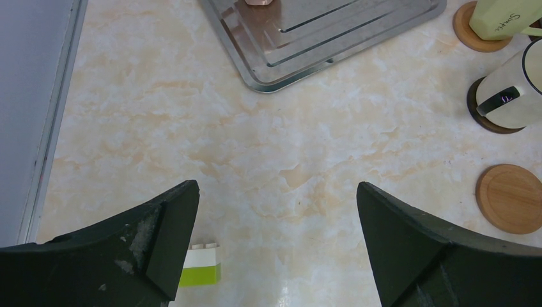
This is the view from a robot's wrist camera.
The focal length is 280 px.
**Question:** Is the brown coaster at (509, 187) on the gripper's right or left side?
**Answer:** It's right for the brown coaster at (509, 187).

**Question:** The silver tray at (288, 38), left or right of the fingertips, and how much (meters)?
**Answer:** Close to 0.019 m to the right.

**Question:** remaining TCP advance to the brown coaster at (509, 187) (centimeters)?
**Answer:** 11.7 cm in the pointing direction.

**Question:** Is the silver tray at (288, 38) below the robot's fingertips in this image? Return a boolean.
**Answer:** False.

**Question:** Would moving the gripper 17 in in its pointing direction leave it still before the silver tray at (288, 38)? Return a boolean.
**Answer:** False

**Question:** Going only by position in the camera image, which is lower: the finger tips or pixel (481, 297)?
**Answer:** Pixel (481, 297) is lower in the camera image.

